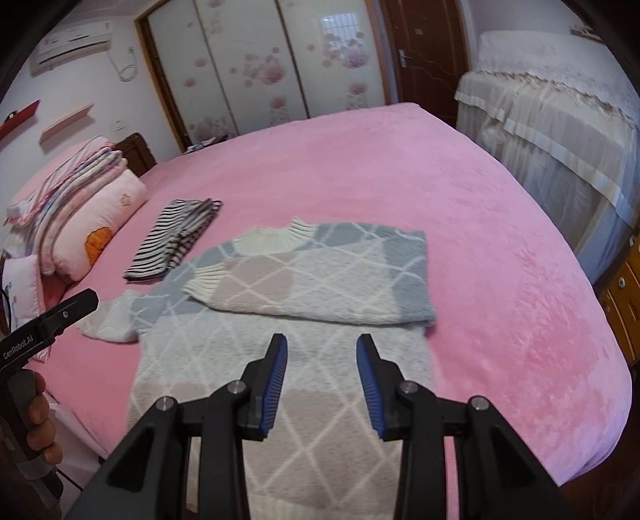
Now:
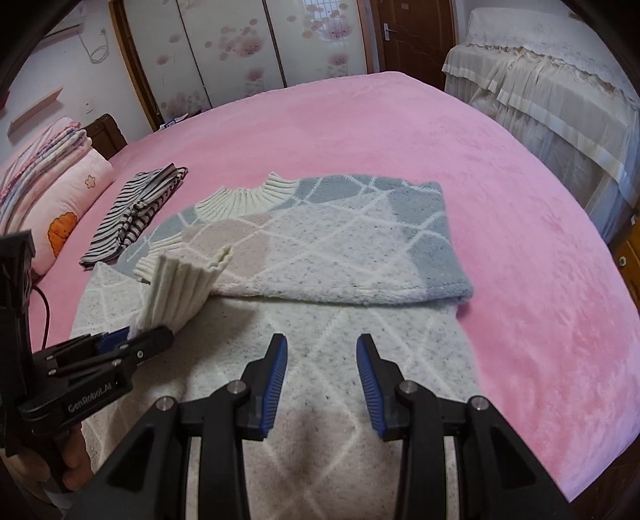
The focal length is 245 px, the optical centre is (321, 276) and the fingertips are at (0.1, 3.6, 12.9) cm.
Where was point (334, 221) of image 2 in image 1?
[341, 262]
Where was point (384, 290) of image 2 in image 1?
[370, 314]
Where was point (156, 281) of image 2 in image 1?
[205, 300]
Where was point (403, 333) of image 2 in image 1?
[382, 344]
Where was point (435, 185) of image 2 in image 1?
[420, 233]
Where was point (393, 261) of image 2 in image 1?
[379, 294]
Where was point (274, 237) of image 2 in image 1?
[296, 272]
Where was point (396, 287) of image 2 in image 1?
[379, 312]
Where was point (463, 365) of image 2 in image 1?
[421, 368]
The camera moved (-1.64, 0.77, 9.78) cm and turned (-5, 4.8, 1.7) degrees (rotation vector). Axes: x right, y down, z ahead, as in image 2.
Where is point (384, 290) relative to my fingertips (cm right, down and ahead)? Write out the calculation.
Same point in image 1: (370, 314)
Lens distortion: small
Corrected for the turn = (370, 314) rotated by (5, -4.8, -1.7) degrees = (349, 291)
Disparity in x = 349 − 384 = -35 px
Pixels from centre = 349 − 321 = 28 px
Depth = (focal length × move right − pixels from centre × move ahead) / disparity = (245 × (-1.64) − 28 × 9.78) / (-35) = (-401.8 − 273.84) / (-35) = -675.64 / (-35) = 19.3 cm
Right of the camera = (x − centre x) × depth / focal length = (384 − 321) × 19.3 / 245 = 5.0 cm
Down from the camera = (y − centre y) × depth / focal length = (290 − 276) × 19.3 / 245 = 1.1 cm
From the fingertips = (right, down, depth) − fingertips = (5.0, 1.1, 19.3) − (0.1, 3.6, 12.9) = (4.9, -2.5, 6.4) cm
Is that point where the fingertips would close? no
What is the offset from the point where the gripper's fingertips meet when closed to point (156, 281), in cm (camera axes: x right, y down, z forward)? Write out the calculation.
Same point in image 1: (205, 300)
Lens distortion: too large to triangulate
Depth ≈ 13.7 cm
Right of the camera ≈ -11.1 cm
Down from the camera ≈ 0.3 cm
From the fingertips = (right, down, depth) − fingertips = (-11.1, 0.3, 13.7) − (0.1, 3.6, 12.9) = (-11.2, -3.3, 0.8) cm
Is that point where the fingertips would close? no
